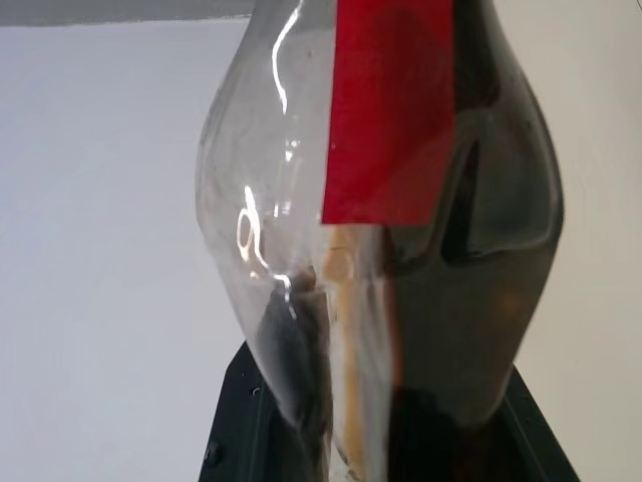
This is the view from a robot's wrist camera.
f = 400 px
Find the distance between point x=244, y=387 and the camera. 0.068 meters
Find the distance between point x=515, y=427 and the camera. 0.066 meters
Find the distance between point x=533, y=422 and the camera. 0.068 meters
Find the distance between point x=244, y=408 and the camera. 0.065 meters
Find the distance between point x=565, y=462 and the camera. 0.071 meters
Find the distance between point x=235, y=369 and the camera. 0.072 meters
Estimate the distance that separates point x=235, y=369 and point x=515, y=427. 0.050 meters
